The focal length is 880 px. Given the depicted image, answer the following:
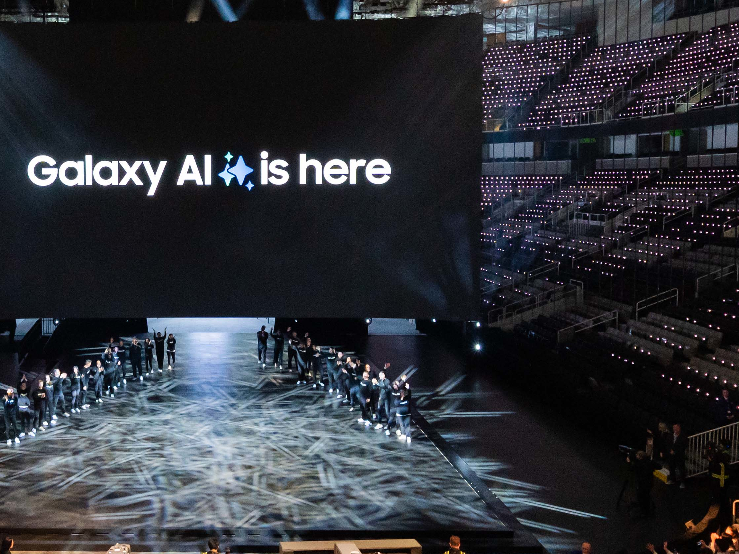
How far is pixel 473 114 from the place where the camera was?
4149 mm

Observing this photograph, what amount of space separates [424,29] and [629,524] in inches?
360

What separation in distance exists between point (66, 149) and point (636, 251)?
21.4 meters

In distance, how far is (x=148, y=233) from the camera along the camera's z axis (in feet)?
13.2

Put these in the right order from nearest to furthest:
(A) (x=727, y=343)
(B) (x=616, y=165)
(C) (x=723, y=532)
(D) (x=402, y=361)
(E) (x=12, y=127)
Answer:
(E) (x=12, y=127) < (C) (x=723, y=532) < (A) (x=727, y=343) < (D) (x=402, y=361) < (B) (x=616, y=165)

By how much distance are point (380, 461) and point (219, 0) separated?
375 inches

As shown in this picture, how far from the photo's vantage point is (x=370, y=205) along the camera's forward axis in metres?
4.11

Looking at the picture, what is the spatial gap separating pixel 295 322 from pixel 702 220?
33.8 feet

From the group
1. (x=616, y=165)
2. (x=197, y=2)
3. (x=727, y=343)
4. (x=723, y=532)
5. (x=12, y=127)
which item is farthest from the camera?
(x=616, y=165)

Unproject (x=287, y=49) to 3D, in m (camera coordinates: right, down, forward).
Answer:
(-0.38, -1.05, 3.95)

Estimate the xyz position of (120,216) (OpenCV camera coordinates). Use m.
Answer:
(-1.16, -0.28, 3.97)

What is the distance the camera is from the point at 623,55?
30231mm

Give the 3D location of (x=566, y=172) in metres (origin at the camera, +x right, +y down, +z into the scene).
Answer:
(6.91, -3.89, 33.40)

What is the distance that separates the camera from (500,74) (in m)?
34.2

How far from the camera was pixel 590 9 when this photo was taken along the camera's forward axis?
32.9 m

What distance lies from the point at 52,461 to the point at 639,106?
67.4 feet

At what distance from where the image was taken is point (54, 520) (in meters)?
10.3

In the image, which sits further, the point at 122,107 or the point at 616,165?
the point at 616,165

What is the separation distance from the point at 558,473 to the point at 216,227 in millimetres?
10562

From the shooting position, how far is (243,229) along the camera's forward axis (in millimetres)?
4076

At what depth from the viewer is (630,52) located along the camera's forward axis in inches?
1187

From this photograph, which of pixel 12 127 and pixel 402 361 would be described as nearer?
pixel 12 127

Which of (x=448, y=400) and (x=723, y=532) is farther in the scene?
(x=448, y=400)
